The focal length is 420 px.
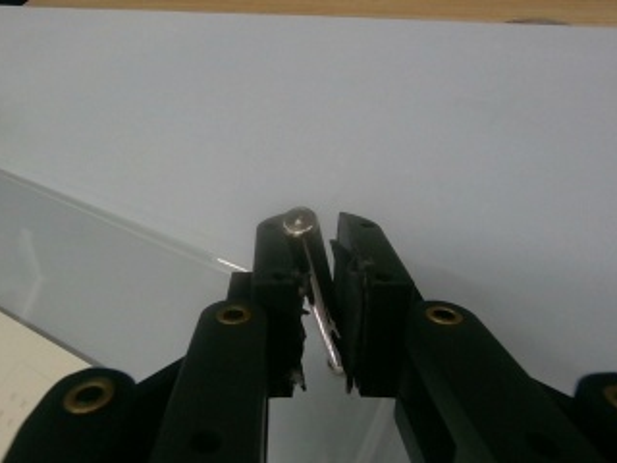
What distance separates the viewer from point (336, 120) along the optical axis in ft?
0.64

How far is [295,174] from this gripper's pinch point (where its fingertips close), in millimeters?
74

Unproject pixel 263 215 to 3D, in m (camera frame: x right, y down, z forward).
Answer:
(-0.019, -0.007, 0.170)

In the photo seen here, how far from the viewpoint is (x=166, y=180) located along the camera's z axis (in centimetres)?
19.5

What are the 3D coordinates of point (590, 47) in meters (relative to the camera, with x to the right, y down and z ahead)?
(0.121, -0.079, 0.190)

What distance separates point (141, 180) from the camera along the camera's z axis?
0.654 ft

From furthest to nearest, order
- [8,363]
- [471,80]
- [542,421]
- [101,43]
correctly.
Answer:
[101,43] > [471,80] > [8,363] > [542,421]

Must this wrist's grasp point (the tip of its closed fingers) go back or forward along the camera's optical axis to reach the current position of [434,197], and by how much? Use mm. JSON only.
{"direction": "forward", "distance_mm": 46}

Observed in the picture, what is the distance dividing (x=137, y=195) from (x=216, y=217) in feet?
0.15

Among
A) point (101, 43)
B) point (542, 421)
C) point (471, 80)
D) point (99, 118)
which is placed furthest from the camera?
point (101, 43)

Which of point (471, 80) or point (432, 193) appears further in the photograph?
point (471, 80)

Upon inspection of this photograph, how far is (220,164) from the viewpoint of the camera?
0.19m

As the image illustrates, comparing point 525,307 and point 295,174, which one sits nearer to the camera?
point 525,307

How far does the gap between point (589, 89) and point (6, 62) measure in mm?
405

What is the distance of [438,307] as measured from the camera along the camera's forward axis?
2.81 inches

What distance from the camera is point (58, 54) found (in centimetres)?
31.4

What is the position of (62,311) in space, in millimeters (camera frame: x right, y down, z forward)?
(-99, 32, 160)

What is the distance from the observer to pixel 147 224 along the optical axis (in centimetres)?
18.0

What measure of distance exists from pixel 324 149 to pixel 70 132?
0.532 ft

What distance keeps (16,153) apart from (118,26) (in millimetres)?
144

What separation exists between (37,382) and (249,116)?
0.15 meters

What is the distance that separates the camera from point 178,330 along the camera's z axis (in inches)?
5.68

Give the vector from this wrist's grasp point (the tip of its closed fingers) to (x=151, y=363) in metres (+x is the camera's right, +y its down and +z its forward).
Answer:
(-0.051, 0.037, 0.021)

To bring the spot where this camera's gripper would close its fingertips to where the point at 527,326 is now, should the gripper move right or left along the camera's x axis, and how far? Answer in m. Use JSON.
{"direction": "right", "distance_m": 0.063}

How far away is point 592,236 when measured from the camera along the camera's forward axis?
138 mm

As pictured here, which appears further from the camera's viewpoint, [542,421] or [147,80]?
[147,80]

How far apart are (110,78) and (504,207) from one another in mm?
252
